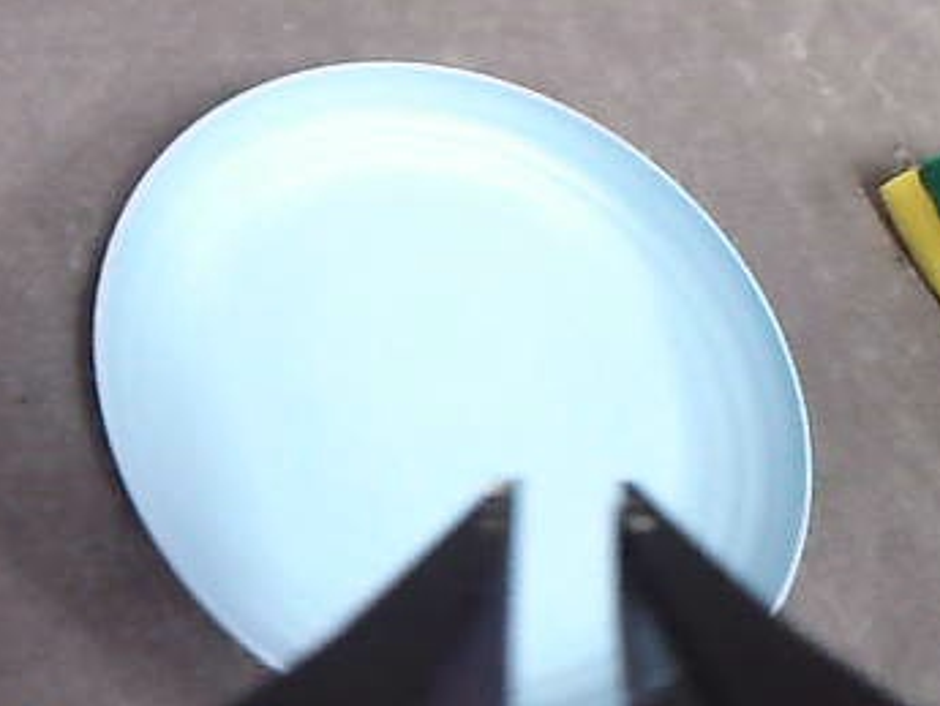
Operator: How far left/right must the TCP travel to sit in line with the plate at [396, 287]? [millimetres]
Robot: Left by 49 mm.
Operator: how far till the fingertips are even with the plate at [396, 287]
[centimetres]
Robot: 21.9 cm.
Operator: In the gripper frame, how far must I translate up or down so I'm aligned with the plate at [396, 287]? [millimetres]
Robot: Down by 57 mm.
